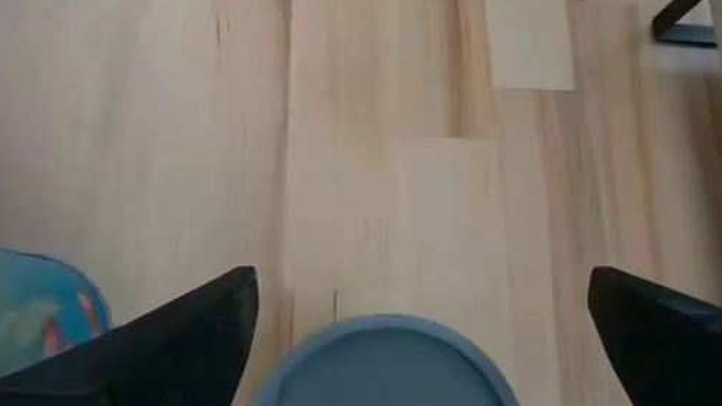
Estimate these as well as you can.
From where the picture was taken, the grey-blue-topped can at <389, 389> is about 0.105 m away.
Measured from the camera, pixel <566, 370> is 0.187 m away.
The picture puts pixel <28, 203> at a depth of 0.187 m.
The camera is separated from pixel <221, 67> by 0.207 m.
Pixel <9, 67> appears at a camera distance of 0.199 m.
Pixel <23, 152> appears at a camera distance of 0.191 m.
